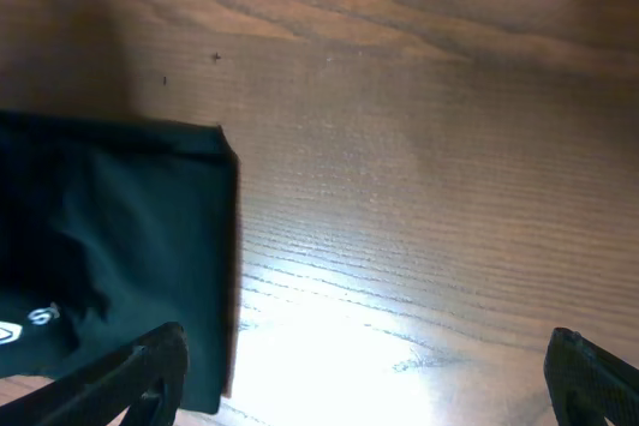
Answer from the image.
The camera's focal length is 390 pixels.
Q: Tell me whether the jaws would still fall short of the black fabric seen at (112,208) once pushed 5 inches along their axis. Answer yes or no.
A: Yes
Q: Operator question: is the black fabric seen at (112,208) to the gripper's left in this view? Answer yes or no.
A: Yes
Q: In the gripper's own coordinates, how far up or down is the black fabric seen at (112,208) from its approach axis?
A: Down 1.3 inches
